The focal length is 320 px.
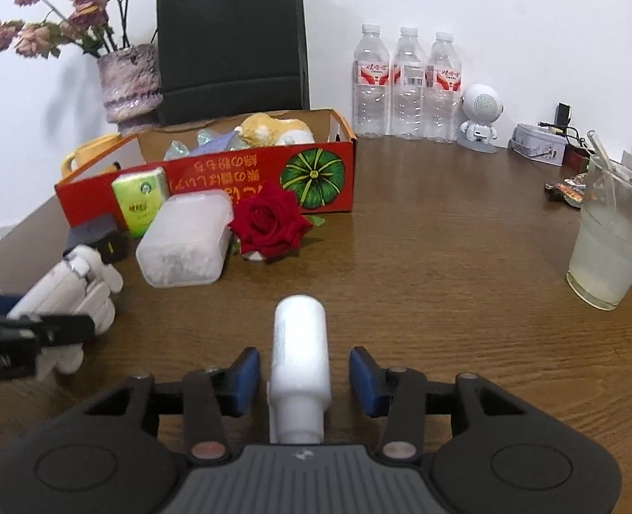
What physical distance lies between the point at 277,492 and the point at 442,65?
2.105 feet

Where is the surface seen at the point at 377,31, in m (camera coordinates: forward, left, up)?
(0.472, -0.112, 0.405)

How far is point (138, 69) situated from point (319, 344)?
0.610m

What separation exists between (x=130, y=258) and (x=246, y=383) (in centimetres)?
22.5

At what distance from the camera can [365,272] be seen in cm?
23.7

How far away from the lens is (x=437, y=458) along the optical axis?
49mm

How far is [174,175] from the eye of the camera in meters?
0.277

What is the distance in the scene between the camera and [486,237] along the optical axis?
277 mm

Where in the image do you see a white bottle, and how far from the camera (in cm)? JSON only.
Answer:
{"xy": [301, 343], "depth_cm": 12.6}

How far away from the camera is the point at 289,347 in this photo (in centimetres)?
12.4

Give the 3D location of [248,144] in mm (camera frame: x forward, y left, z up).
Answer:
(427, 92, 157)

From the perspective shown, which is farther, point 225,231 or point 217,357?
point 225,231

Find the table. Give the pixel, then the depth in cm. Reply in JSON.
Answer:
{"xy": [436, 269], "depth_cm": 23.7}

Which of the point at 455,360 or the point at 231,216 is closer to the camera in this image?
the point at 455,360

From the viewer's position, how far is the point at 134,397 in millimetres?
70

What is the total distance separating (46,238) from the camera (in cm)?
32.0

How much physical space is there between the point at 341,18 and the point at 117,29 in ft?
1.415

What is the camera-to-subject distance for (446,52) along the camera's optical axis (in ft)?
1.574
